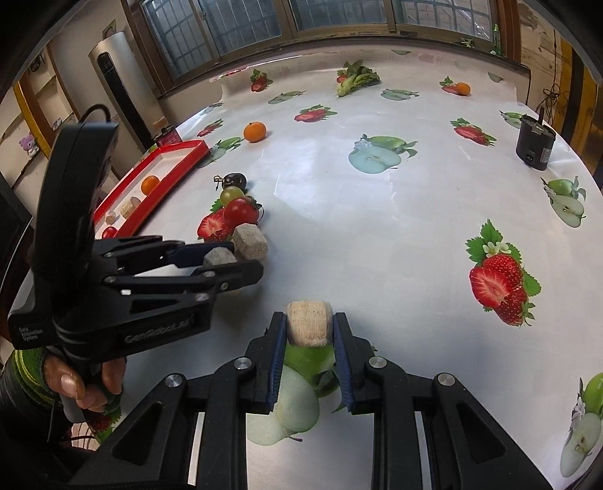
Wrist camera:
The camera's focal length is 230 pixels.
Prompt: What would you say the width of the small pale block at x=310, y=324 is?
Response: Roughly 2.2 cm.

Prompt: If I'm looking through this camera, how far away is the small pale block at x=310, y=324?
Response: Roughly 11.1 cm.

